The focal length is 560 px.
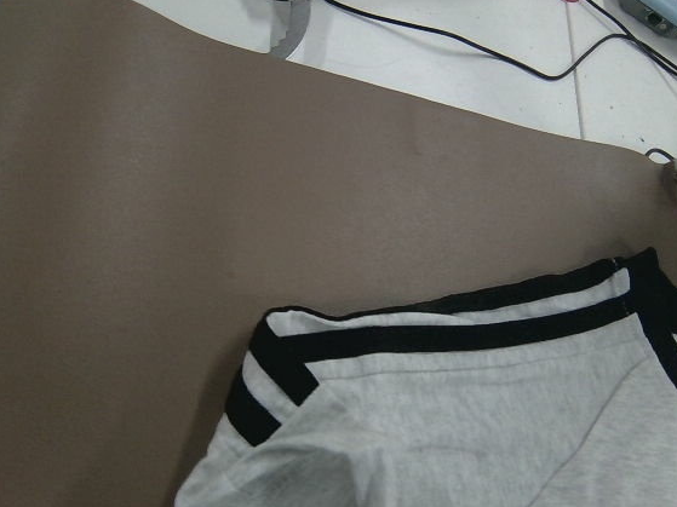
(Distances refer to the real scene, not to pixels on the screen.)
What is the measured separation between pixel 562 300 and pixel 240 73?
191 mm

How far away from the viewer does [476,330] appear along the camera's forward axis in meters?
0.25

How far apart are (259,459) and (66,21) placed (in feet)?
0.67

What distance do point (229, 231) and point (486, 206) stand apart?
0.13 meters

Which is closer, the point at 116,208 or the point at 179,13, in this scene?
the point at 116,208

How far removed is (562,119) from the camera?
48.8cm

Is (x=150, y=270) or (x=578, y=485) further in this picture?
(x=578, y=485)

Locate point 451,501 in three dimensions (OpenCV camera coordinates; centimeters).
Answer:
(4.5, 9.9, 22.1)

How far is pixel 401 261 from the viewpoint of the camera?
0.26 meters

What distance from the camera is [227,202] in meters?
0.24

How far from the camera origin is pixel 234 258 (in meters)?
0.23

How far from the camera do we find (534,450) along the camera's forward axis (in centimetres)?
24.4

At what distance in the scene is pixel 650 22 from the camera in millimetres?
572

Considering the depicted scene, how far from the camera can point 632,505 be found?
0.816 ft

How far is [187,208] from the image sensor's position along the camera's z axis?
237 mm

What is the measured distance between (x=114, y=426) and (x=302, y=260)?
0.10m

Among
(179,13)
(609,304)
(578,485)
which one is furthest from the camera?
(179,13)

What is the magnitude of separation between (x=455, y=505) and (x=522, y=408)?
2.17 inches

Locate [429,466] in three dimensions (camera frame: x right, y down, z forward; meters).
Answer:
(0.036, 0.085, 0.222)

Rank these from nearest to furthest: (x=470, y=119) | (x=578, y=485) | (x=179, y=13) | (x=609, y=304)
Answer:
(x=578, y=485), (x=609, y=304), (x=470, y=119), (x=179, y=13)

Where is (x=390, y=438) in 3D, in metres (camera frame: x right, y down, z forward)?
(0.020, 0.071, 0.215)

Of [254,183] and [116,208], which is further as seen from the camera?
[254,183]

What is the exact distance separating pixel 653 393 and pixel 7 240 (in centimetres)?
29.6
